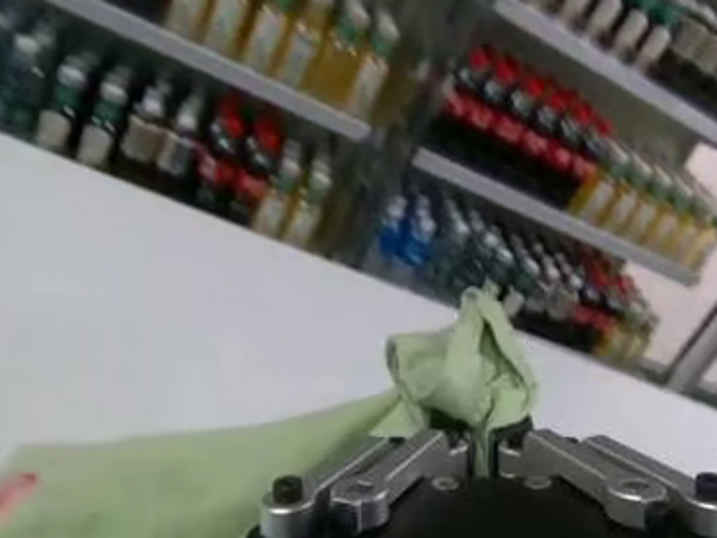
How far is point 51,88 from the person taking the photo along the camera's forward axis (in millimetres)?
1308

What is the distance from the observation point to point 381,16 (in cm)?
134.4

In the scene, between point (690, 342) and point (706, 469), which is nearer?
point (706, 469)

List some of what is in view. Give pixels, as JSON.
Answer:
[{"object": "cloth", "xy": [469, 364]}]

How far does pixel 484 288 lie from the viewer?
1.554 m

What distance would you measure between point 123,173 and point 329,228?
432 millimetres

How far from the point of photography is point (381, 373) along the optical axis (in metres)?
0.469

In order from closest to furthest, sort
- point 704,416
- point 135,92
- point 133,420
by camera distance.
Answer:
point 133,420 < point 704,416 < point 135,92

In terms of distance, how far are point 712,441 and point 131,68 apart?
52.41 inches

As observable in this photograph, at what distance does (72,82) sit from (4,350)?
3.526 ft

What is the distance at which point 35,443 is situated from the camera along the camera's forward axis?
302mm

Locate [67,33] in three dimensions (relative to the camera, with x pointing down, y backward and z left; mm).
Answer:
(-481, -1386, 590)

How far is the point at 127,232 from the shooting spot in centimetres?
47.2

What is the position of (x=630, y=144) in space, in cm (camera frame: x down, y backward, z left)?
(-34.7, -170.2, -75.9)

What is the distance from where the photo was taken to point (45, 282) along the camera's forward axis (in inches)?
15.48

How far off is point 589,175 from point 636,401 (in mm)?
960

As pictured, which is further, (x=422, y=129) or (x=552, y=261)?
(x=552, y=261)

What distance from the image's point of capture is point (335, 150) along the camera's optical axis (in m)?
1.568
